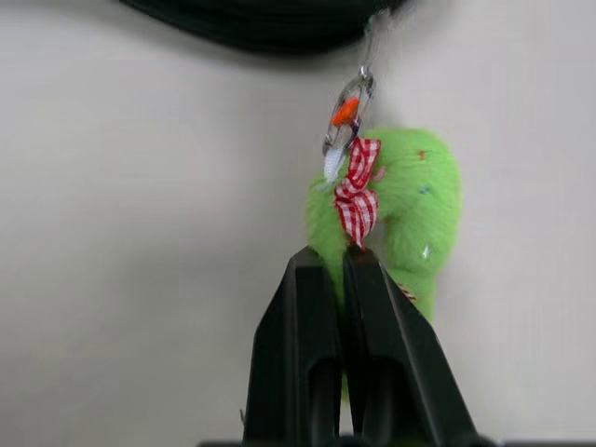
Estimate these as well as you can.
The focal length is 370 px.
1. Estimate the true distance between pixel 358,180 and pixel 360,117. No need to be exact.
2 cm
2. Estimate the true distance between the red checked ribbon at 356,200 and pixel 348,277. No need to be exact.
2 cm
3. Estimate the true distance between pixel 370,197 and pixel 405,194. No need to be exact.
1 cm
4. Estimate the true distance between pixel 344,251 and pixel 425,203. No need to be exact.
3 cm
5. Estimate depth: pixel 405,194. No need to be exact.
10 cm
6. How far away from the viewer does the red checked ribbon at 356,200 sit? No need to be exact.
9 cm
